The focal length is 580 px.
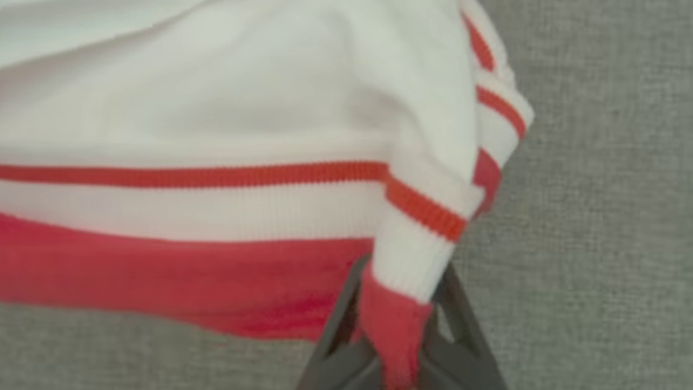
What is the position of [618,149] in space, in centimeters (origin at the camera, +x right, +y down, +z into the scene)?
(6.7, -1.1, 13.9)

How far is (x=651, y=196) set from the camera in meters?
0.137

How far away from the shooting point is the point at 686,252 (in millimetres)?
135

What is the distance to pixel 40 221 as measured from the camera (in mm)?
130

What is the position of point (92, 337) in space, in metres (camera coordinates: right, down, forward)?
(-0.064, 0.036, 0.147)

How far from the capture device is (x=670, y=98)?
0.460 ft

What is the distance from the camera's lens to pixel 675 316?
0.439 feet

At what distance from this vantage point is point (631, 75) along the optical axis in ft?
0.464

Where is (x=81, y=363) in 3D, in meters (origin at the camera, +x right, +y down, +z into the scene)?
(-0.067, 0.043, 0.146)

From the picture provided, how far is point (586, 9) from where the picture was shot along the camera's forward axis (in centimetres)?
14.5

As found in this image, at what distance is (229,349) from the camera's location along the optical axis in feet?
0.468

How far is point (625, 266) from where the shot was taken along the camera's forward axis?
0.446ft
